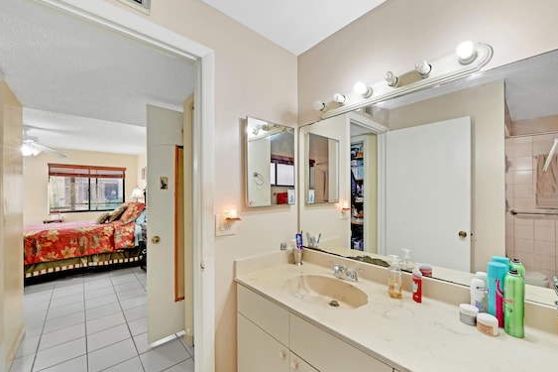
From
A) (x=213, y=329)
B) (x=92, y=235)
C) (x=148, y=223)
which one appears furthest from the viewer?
(x=92, y=235)

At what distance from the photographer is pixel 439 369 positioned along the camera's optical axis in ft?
2.25

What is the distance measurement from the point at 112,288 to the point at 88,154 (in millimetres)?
4627

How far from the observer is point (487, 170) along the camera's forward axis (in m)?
1.04

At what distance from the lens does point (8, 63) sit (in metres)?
1.93

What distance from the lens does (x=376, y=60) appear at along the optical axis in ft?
4.65

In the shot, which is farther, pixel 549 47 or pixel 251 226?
pixel 251 226

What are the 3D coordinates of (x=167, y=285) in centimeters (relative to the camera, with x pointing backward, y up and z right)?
(-220, -89, -99)

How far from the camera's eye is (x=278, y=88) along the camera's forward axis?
5.84 feet

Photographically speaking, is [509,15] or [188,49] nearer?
[509,15]

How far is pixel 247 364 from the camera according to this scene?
1381 mm

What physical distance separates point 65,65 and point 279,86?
1723 millimetres

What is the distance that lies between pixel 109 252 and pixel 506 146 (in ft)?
17.0

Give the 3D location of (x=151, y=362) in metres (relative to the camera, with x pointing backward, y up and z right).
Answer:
(-1.96, -1.41, -1.02)

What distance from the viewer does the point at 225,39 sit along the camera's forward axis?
1.50 m

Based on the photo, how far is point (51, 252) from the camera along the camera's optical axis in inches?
146

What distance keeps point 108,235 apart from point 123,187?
3.42 metres

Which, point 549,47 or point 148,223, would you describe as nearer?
point 549,47

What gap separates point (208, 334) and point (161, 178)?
4.50 ft

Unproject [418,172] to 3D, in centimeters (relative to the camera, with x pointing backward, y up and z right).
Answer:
(-128, 8, 76)

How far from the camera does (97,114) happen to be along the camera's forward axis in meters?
3.25

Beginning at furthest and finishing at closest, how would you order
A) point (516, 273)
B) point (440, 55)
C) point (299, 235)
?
point (299, 235) → point (440, 55) → point (516, 273)

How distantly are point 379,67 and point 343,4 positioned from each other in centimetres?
42
